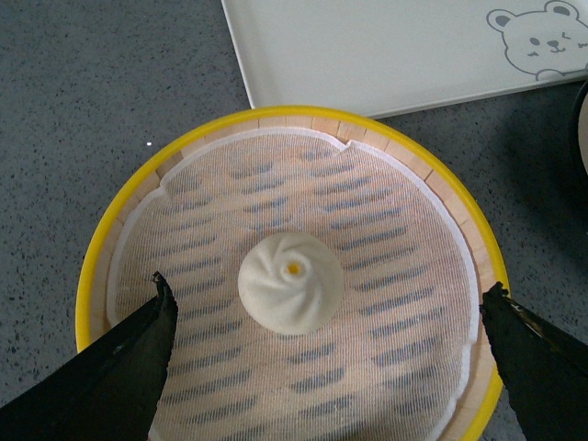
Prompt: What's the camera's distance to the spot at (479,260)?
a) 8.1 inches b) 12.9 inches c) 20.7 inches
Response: a)

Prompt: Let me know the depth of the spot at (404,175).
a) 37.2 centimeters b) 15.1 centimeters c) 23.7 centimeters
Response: c)

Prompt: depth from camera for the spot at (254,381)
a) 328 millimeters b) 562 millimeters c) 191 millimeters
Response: c)

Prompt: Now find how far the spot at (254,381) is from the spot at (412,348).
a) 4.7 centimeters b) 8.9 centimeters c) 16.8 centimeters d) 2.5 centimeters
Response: b)

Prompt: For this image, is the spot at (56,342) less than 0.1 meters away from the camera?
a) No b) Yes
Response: a)

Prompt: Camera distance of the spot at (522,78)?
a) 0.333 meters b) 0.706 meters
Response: a)

